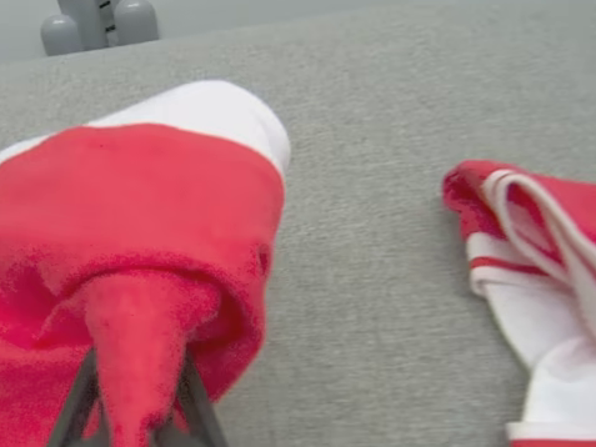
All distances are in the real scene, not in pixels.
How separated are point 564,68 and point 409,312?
0.154m

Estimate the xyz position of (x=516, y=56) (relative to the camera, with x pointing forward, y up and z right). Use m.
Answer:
(0.305, 0.072, 0.091)

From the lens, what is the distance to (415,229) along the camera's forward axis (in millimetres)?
225

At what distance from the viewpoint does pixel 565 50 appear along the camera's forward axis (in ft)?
1.011

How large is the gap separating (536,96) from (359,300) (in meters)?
0.131

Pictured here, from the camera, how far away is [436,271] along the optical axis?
214mm

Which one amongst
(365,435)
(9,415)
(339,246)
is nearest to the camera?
(9,415)

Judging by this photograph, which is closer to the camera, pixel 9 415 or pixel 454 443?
pixel 9 415

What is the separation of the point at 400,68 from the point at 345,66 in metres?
0.023

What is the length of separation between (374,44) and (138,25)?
341mm

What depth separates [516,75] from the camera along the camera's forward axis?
11.54 inches

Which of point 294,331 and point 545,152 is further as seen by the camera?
point 545,152

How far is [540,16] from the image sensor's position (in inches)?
12.99

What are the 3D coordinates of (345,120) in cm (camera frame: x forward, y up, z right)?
(26.7, 4.2, 1.8)

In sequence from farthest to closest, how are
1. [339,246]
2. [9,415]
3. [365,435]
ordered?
[339,246], [365,435], [9,415]

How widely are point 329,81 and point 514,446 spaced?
0.173 meters

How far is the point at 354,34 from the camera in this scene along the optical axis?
31.9 centimetres

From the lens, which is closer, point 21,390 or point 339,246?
point 21,390

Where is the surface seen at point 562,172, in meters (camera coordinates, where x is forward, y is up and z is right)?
(0.249, 0.017, 0.090)

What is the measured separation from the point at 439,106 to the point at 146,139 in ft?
0.588

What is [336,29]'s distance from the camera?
0.321 m

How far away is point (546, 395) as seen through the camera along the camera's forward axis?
175 millimetres

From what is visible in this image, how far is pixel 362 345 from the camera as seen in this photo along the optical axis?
0.193 meters
